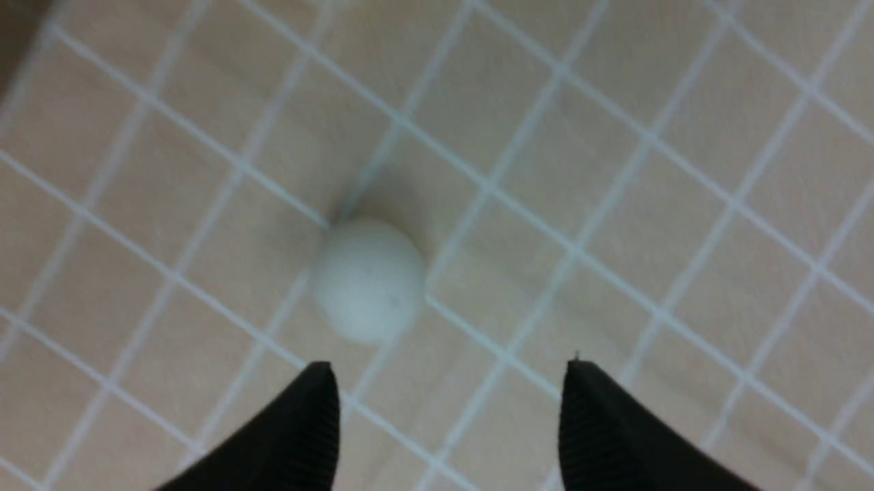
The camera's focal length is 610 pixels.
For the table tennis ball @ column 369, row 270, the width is 43 mm.
